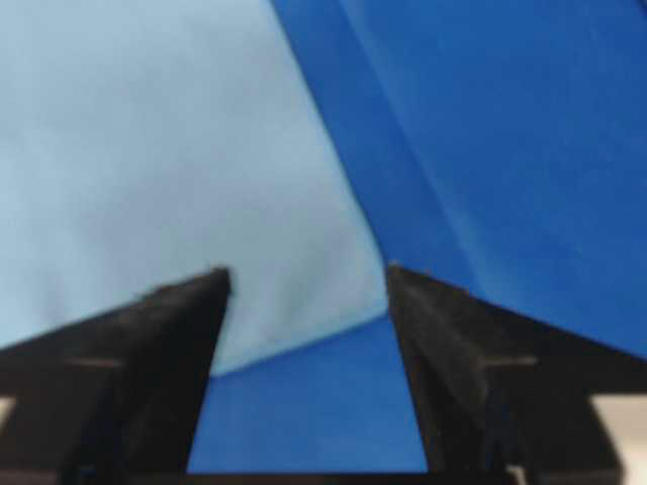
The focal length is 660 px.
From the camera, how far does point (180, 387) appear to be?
126 mm

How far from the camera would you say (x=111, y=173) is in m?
0.324

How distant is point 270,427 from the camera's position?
0.923 ft

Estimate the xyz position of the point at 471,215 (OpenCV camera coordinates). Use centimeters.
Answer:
(7.4, -1.8, 31.9)

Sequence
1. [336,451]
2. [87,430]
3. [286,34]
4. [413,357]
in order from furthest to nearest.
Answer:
1. [286,34]
2. [336,451]
3. [413,357]
4. [87,430]

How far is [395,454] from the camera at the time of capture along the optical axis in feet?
0.911

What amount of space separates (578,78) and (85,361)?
330 mm

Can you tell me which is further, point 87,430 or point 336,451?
point 336,451

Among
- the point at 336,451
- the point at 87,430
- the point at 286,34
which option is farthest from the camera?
the point at 286,34

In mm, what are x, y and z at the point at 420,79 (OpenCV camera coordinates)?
(54, -92, 351)

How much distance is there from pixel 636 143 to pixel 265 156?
189 millimetres

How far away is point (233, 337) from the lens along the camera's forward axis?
29.3cm

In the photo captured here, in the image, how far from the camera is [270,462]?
0.276m

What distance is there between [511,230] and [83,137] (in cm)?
21.7

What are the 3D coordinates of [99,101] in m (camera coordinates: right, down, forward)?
(-0.114, -0.078, 0.341)

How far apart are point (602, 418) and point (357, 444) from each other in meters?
0.212

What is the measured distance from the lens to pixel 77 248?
1.008 feet

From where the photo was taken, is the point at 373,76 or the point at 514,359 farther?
the point at 373,76

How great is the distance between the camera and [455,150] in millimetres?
334

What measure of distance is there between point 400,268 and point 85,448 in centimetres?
8.3

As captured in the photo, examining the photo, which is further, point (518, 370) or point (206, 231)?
point (206, 231)

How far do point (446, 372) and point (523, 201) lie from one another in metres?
0.234

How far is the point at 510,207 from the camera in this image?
0.321 m
